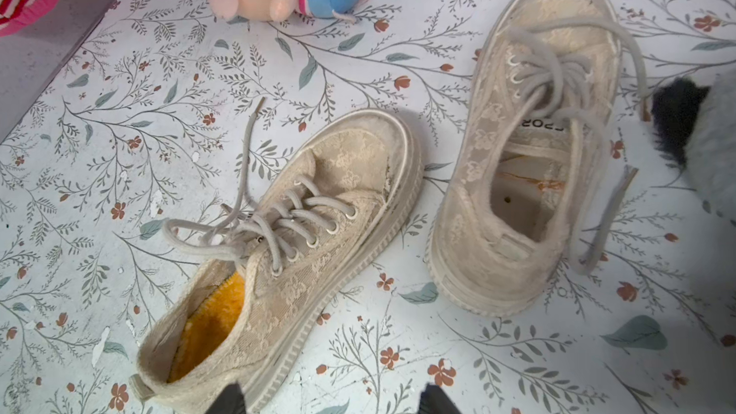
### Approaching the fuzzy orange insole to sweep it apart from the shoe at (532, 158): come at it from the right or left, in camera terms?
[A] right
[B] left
[A] right

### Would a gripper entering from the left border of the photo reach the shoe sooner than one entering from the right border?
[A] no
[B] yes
[A] no

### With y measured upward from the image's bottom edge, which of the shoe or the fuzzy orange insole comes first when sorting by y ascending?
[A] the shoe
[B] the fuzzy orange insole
[B] the fuzzy orange insole

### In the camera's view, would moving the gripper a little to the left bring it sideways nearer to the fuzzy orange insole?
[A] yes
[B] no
[A] yes

